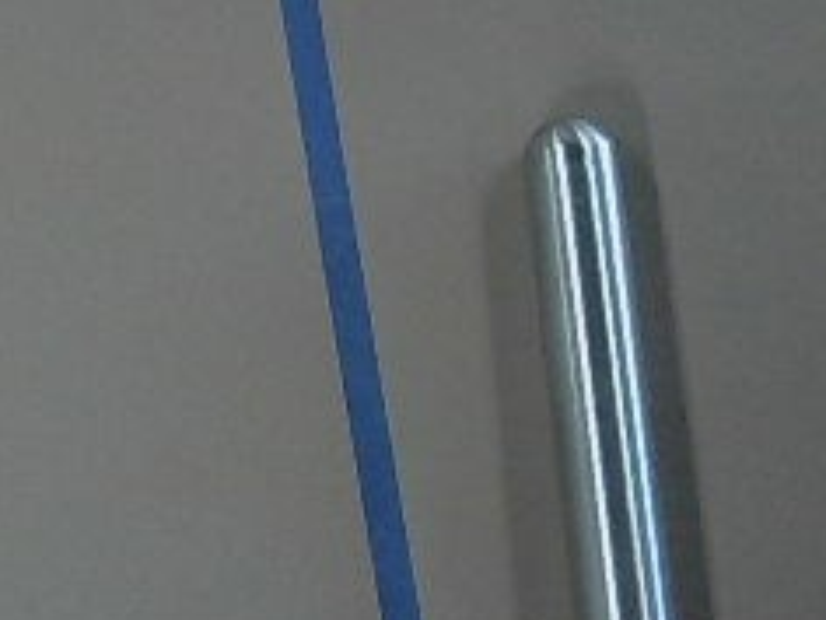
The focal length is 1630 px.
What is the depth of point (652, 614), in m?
0.398
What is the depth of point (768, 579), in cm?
41.4
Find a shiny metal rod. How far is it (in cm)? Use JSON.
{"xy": [589, 285], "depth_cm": 40.4}
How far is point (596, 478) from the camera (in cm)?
40.1
